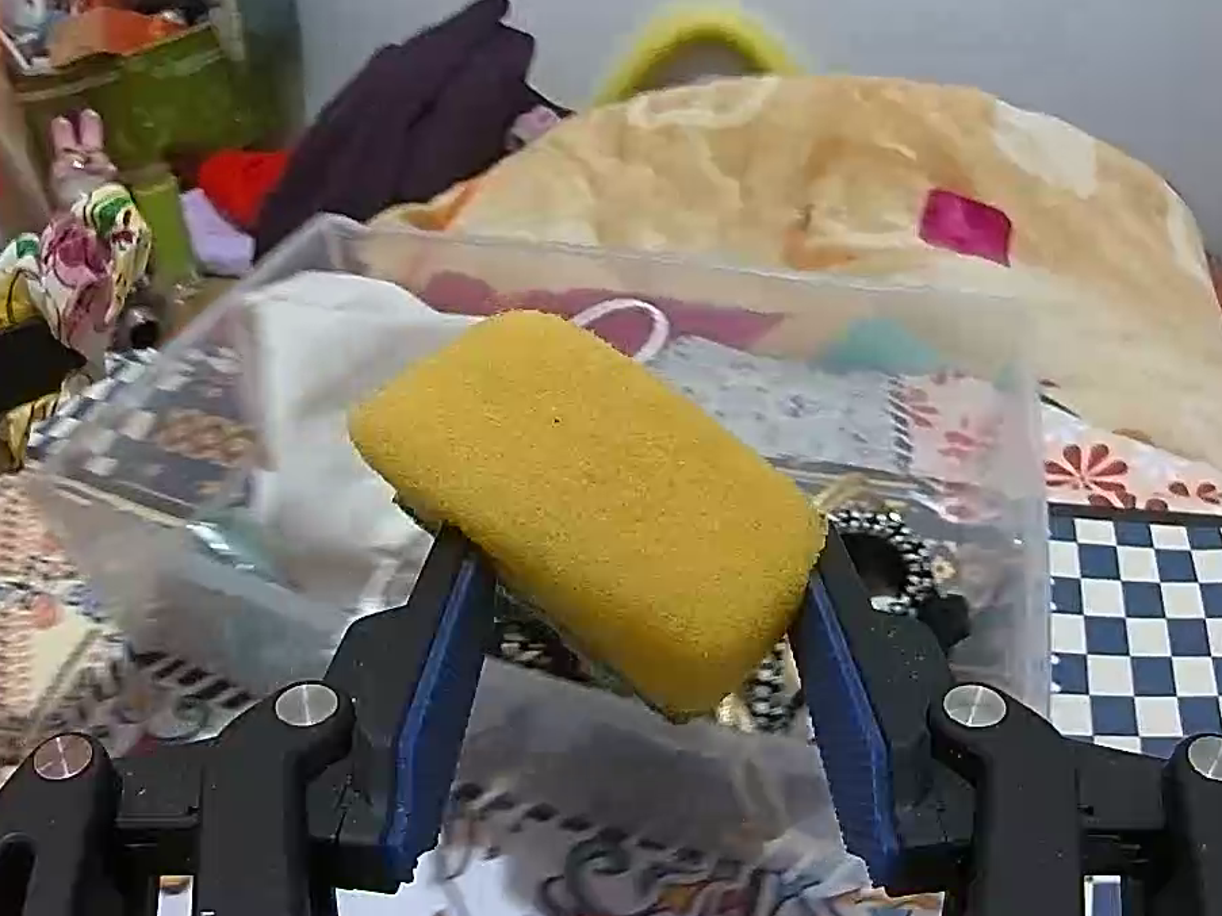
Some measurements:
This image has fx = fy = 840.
Of the bedspread located at x=763, y=171 and the yellow sponge-like block, the one in front from the camera's view is the yellow sponge-like block.
In reality, the yellow sponge-like block is 3.5 centimetres wide.
